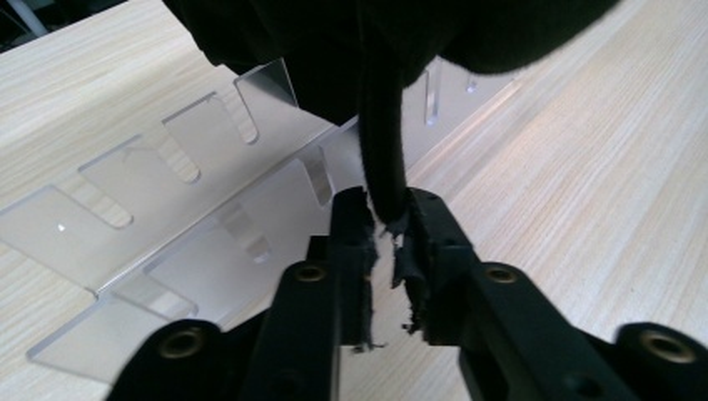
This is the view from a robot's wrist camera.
<question>As seen in the photo, which lies farther from the camera: the spot at 161,331 or the spot at 688,333?
(a) the spot at 161,331
(b) the spot at 688,333</question>
<answer>(b) the spot at 688,333</answer>
<question>Compare the depth of the spot at 222,221 and the spot at 423,273. Which is farther?
(a) the spot at 222,221
(b) the spot at 423,273</question>
<answer>(a) the spot at 222,221</answer>
<question>Assess if the spot at 333,176 is at a larger distance from the camera than the spot at 520,84.
(a) No
(b) Yes</question>
<answer>(a) No</answer>
<question>From this vantage point, how far off is the spot at 590,99?
(a) 101.7 cm
(b) 24.5 cm
(c) 63.3 cm
(d) 39.3 cm</question>
<answer>(b) 24.5 cm</answer>
<question>How much is the distance from the spot at 590,99 to the spot at 222,221?
(a) 25.1 cm
(b) 36.7 cm</question>
<answer>(a) 25.1 cm</answer>
<question>How far is the spot at 688,333 away from the spot at 423,273?
(a) 9.9 cm
(b) 15.3 cm</question>
<answer>(b) 15.3 cm</answer>
<question>Estimate the real-world distance between the spot at 161,331 and the spot at 333,176.
(a) 10.4 cm
(b) 6.5 cm</question>
<answer>(a) 10.4 cm</answer>
